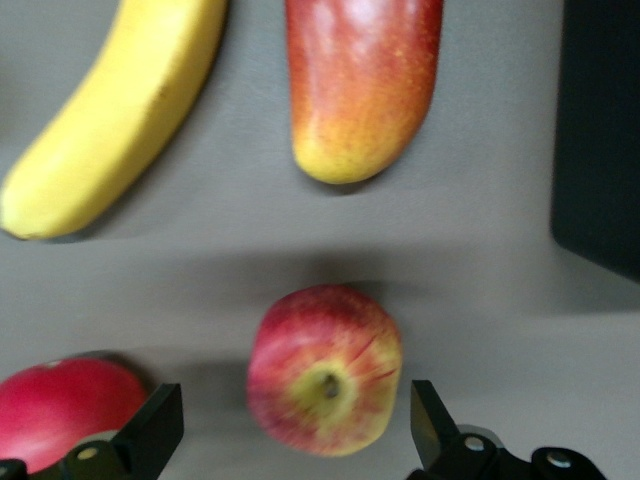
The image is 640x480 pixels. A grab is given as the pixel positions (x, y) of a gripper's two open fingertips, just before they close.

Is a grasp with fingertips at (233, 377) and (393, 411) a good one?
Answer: Yes

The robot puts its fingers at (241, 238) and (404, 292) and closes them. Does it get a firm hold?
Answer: No

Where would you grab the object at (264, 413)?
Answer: [[233, 353], [418, 355]]

